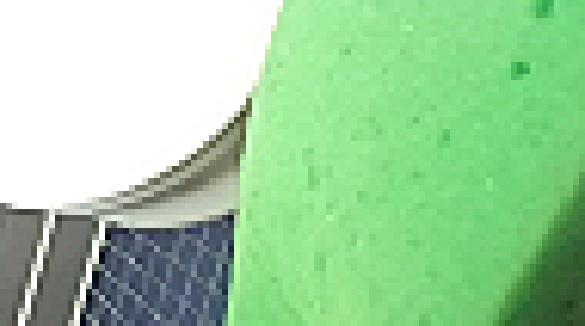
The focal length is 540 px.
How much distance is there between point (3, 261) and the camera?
984 mm

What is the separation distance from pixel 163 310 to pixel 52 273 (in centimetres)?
25.2

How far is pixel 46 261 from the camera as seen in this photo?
103.4 cm

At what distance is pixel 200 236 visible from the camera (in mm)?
910

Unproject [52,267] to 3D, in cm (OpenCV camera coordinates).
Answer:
(-45.2, 19.9, 104.5)

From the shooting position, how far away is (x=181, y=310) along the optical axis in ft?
3.035

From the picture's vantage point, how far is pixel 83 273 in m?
1.092

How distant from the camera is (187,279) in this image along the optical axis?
3.022ft

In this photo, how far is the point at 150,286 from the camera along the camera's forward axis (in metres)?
0.984

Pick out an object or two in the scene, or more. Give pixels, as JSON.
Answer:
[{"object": "sponge", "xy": [514, 181]}]

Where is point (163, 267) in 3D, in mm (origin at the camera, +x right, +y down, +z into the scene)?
(-227, 187, 966)

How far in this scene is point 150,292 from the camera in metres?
0.982
